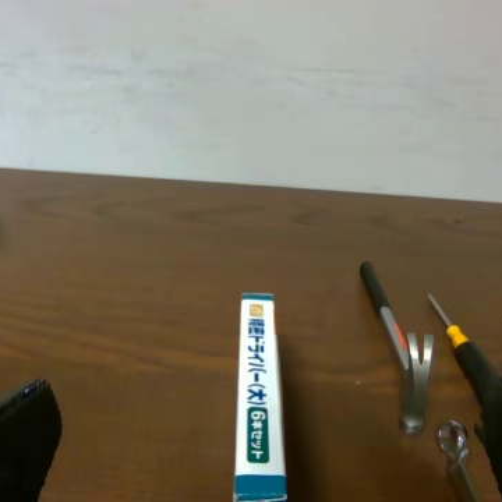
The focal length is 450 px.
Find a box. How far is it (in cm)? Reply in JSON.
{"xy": [260, 469], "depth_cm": 17.2}
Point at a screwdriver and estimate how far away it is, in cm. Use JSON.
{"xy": [480, 374], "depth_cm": 31.7}
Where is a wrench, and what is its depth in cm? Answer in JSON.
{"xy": [452, 431], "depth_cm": 28.7}
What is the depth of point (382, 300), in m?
0.385
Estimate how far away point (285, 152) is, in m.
0.595
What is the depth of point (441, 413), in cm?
29.9
